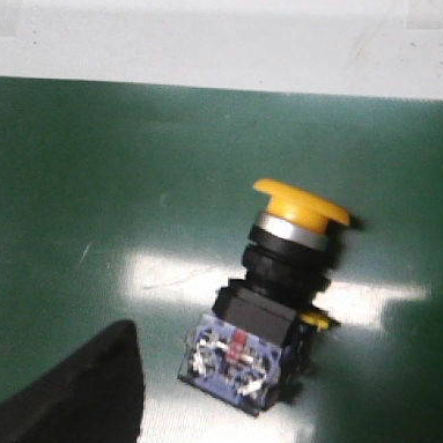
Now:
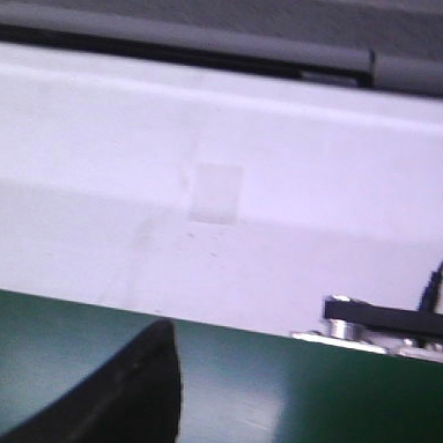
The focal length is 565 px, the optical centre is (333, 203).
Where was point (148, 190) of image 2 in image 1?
[357, 1]
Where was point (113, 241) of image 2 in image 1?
[329, 59]
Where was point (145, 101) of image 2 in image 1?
out of view
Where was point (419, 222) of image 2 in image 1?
out of view
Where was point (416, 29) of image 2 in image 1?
out of view
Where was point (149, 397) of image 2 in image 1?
on the gripper
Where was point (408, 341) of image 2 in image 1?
out of view
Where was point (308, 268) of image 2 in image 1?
out of view
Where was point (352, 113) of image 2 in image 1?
out of view
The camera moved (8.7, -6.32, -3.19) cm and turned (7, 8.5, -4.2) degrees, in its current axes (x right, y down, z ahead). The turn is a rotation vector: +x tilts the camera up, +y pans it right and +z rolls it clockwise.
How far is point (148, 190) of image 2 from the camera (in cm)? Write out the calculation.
Match in image 1: (357, 1)
Lens distortion: small
Without the rotation = (357, 1) rotated by (-7, -8.5, 4.2) degrees = (285, 75)
Parallax in x = 285 − 148 = 137 px
Pixels from centre = 285 − 333 = -48 px
Depth = (focal length × move right − pixels from centre × move ahead) / parallax = (565 × 8.7 − (-48) × (-3.19)) / 137 = (4915.5 − 153.12) / 137 = 4762.38 / 137 = 34.8 cm
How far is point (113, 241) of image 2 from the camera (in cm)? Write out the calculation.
Match in image 1: (329, 59)
Lens distortion: small
Without the rotation = (329, 59) rotated by (-7, -8.5, 4.2) degrees = (254, 127)
Parallax in x = 254 − 113 = 141 px
Pixels from centre = 254 − 333 = -79 px
Depth = (focal length × move right − pixels from centre × move ahead) / parallax = (565 × 8.7 − (-79) × (-3.19)) / 141 = (4915.5 − 252.01) / 141 = 4663.49 / 141 = 33.1 cm
